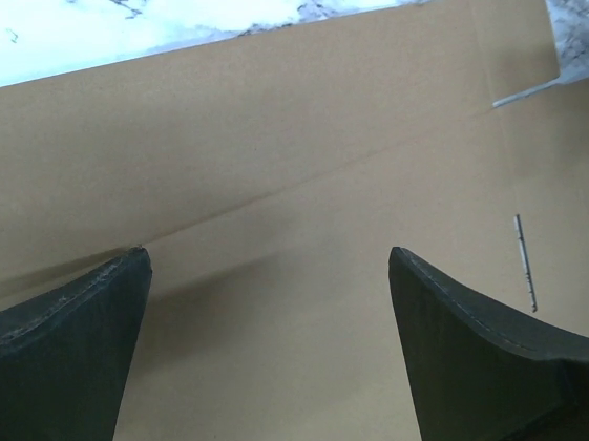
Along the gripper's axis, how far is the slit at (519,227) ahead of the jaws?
6.9 cm.
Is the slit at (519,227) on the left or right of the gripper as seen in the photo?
Right.
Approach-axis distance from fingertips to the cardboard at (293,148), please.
5.4 cm.
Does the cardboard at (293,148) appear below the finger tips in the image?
No.
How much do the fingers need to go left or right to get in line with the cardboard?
Right: 0.9 cm.
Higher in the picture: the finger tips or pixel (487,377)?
The finger tips.
